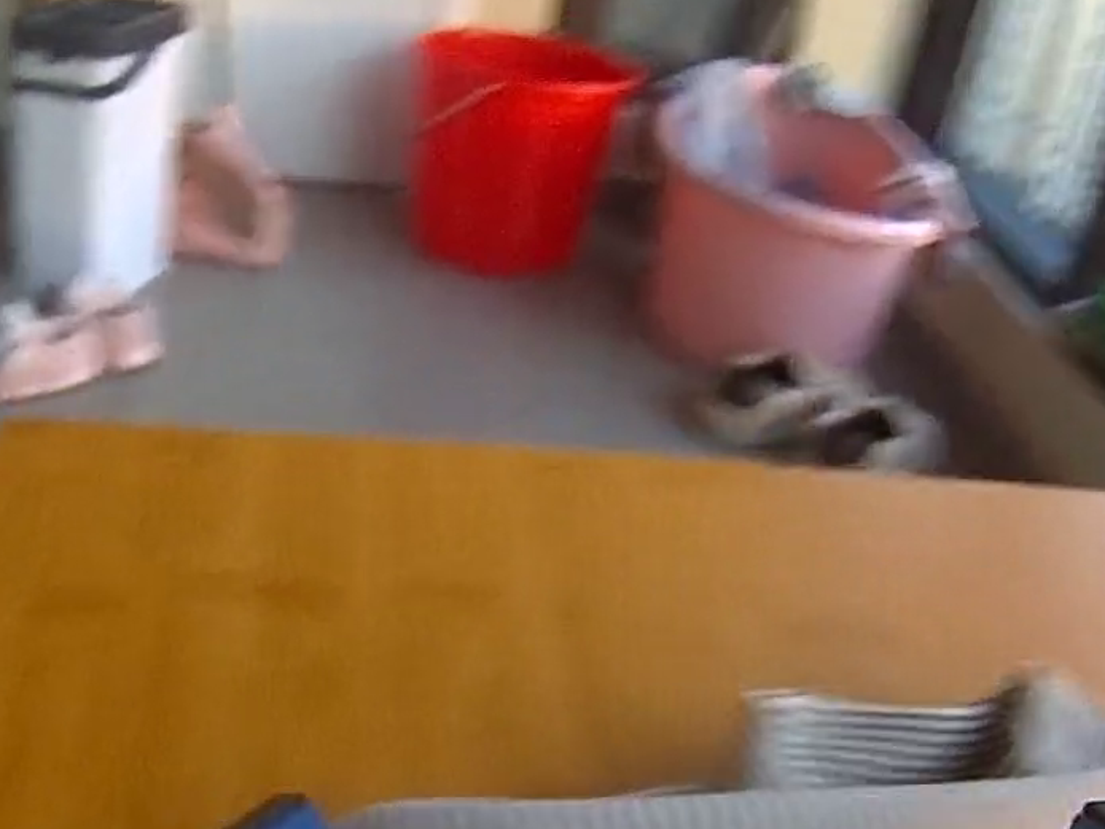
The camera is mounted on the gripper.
Query: How wide does the red bucket measure?
Result: 0.27 meters
Query: Camera-wise, the white bin or the red bucket, which is closer?
Result: the white bin
